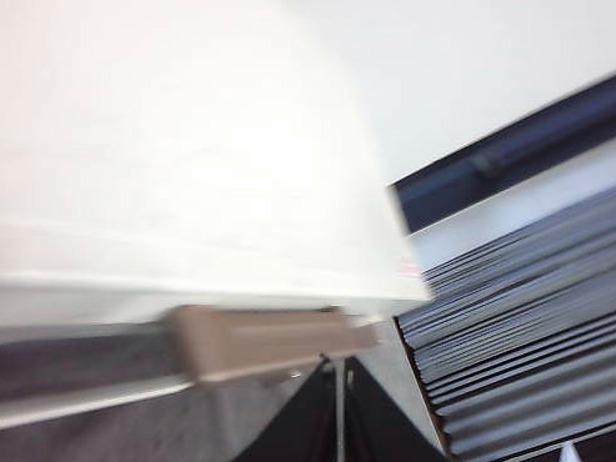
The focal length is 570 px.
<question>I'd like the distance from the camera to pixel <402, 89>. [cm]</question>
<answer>~116.6 cm</answer>
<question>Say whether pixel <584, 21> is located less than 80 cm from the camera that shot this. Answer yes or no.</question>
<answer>no</answer>
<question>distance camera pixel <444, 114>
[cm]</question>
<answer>~132.1 cm</answer>
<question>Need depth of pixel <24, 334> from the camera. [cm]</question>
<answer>~16.3 cm</answer>
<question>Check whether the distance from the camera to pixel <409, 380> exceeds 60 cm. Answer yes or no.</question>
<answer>yes</answer>
